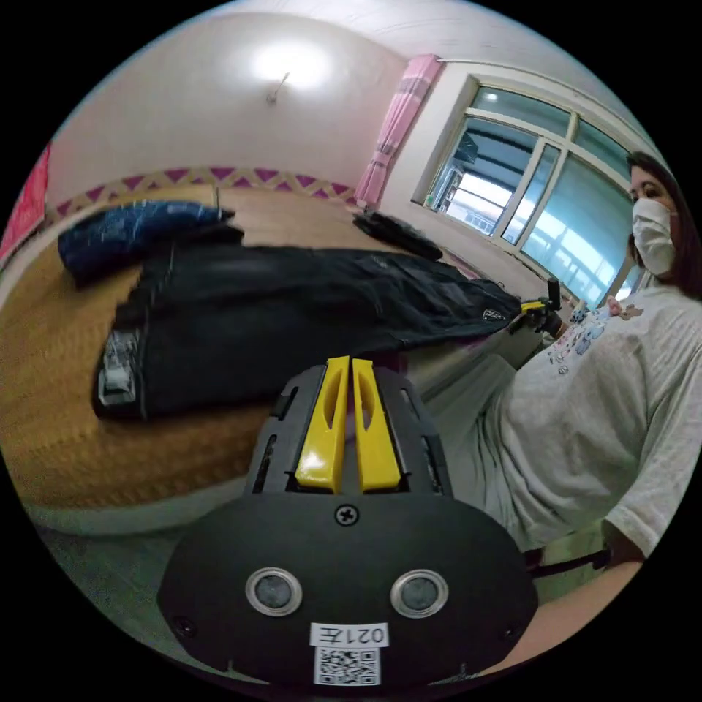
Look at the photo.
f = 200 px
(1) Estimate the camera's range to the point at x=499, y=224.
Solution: roughly 1270 millimeters
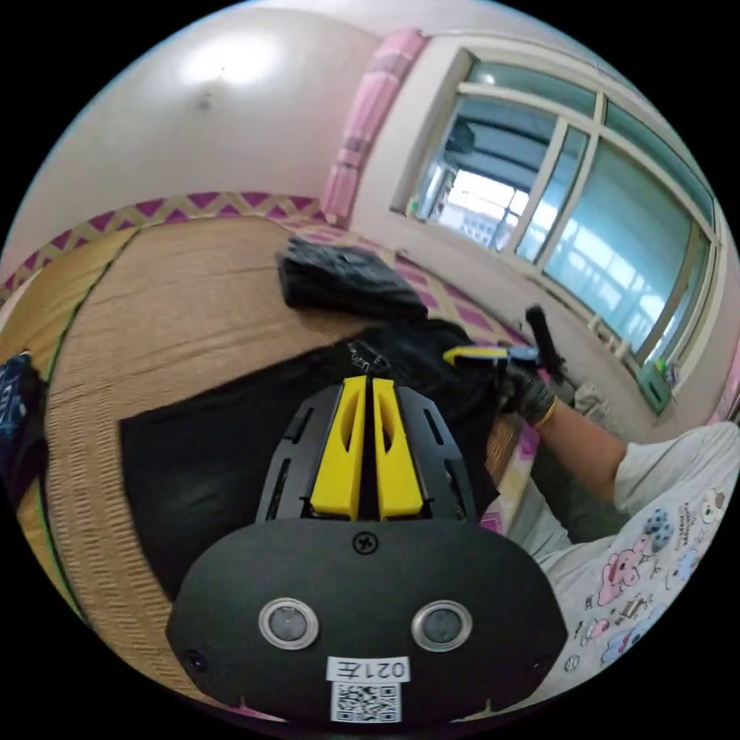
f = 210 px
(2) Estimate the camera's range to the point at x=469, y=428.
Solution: roughly 377 millimeters
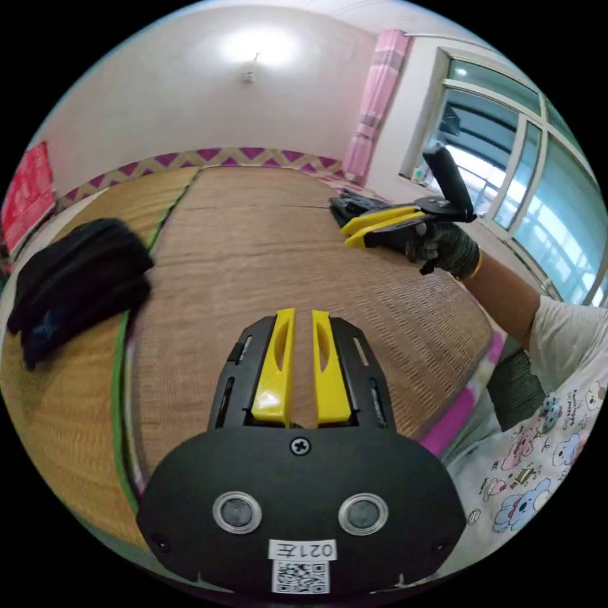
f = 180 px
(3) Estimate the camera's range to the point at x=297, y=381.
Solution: roughly 238 millimeters
